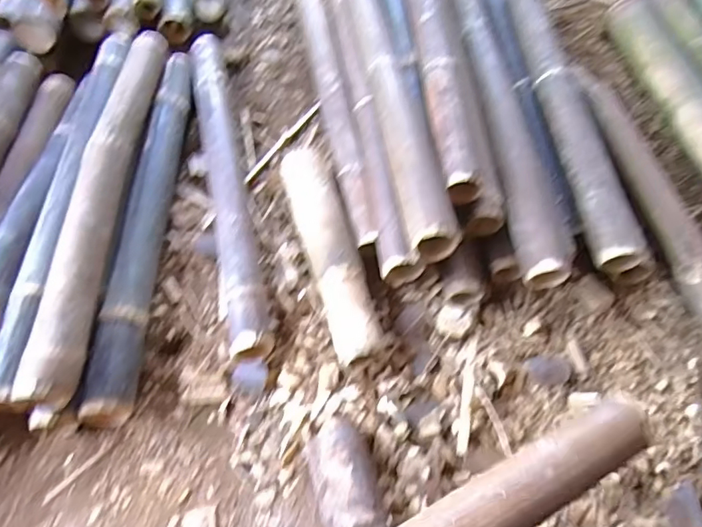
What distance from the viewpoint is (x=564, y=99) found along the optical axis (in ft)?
2.608

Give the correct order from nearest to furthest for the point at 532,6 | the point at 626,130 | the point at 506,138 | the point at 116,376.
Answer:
the point at 116,376
the point at 506,138
the point at 626,130
the point at 532,6

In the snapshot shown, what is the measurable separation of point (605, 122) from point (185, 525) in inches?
33.77

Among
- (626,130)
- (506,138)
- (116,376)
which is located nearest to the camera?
(116,376)

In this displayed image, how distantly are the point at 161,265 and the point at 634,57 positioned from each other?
0.907m

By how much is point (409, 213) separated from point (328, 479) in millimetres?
325

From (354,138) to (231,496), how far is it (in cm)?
54.2

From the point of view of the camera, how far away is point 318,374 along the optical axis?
0.662m

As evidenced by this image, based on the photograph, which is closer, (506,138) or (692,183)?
(506,138)

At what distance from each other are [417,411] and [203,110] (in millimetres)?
609

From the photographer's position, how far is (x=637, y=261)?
26.05 inches

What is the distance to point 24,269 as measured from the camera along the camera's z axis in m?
0.700

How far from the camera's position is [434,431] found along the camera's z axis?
2.046 ft

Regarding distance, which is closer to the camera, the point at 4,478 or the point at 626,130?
the point at 4,478

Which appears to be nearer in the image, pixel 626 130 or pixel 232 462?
pixel 232 462

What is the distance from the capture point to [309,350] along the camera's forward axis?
0.671m

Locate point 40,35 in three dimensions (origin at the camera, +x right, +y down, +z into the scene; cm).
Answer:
(-55.8, -41.0, 92.2)

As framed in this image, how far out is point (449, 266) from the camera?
712mm

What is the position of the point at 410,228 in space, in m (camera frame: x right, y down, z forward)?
(0.072, -0.042, 0.623)

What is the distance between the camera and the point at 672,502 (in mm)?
594

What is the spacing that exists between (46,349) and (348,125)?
534 millimetres

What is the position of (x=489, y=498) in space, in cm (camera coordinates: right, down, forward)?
(11.7, 19.9, 43.4)

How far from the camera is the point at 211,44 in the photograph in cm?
97.5
